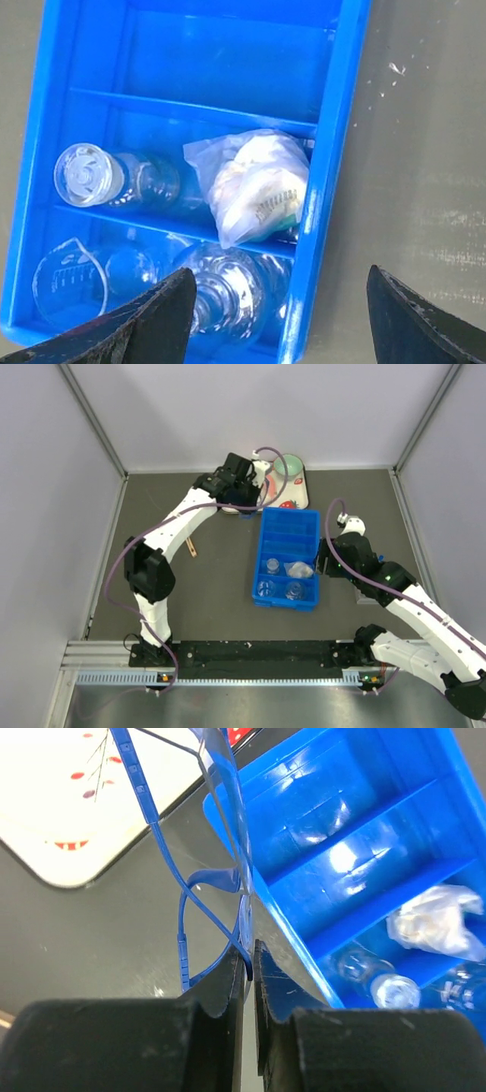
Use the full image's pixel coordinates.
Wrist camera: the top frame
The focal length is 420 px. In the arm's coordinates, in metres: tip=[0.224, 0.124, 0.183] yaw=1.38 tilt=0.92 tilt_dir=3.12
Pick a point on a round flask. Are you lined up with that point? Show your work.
Round flask: pixel (227, 287)
Where the gripper would land if it went straight down: (332, 254)
Gap right in the image ≈ -0.062 m
Gap up in the image ≈ -0.019 m
Image right, in the arm's axes = (cos(yaw), sin(yaw)) = (cos(1.38), sin(1.38)) = (0.190, 0.982)
Image up, in the arm's axes = (-sin(yaw), cos(yaw)) = (-0.982, 0.190)
Move = gap right × image right + gap up × image up = -0.062 × (0.190, 0.982) + (-0.019) × (-0.982, 0.190) = (0.007, -0.064) m
Goal = tip + move = (0.224, 0.124) + (0.007, -0.064) = (0.231, 0.060) m
Length of the move = √(0.007² + (-0.064)²) = 0.064 m
Lined up (within 0.02 m)? 0.064 ≥ 0.02, so no
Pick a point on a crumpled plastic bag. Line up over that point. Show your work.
Crumpled plastic bag: pixel (254, 185)
Where the gripper would land if it went straight down: (332, 254)
Gap right in the image ≈ -0.046 m
Gap up in the image ≈ 0.046 m
Image right, in the arm's axes = (cos(yaw), sin(yaw)) = (cos(1.38), sin(1.38)) = (0.190, 0.982)
Image up, in the arm's axes = (-sin(yaw), cos(yaw)) = (-0.982, 0.190)
Move = gap right × image right + gap up × image up = -0.046 × (0.190, 0.982) + 0.046 × (-0.982, 0.190) = (-0.054, -0.036) m
Goal = tip + move = (0.224, 0.124) + (-0.054, -0.036) = (0.170, 0.088) m
Length of the move = √((-0.054)² + (-0.036)²) = 0.065 m
Lined up before moving (within 0.02 m)? 0.065 ≥ 0.02, so no
